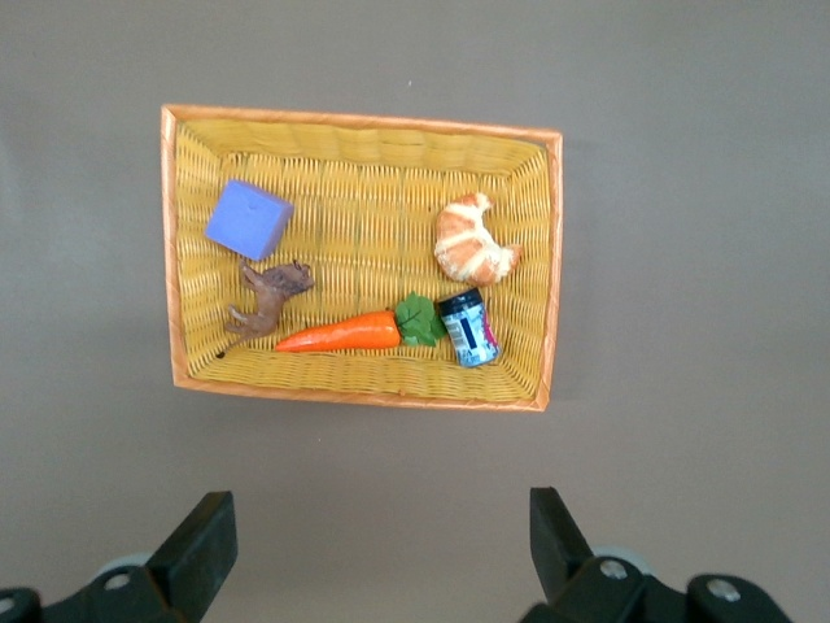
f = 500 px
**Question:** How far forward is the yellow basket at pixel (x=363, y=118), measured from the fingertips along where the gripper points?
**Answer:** I'd say 0.346 meters.

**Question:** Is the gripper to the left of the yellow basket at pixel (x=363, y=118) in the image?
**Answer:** Nope.

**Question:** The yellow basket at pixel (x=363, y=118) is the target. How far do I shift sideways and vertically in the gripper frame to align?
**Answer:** The gripper should go 0.038 meters left and 0.209 meters up.

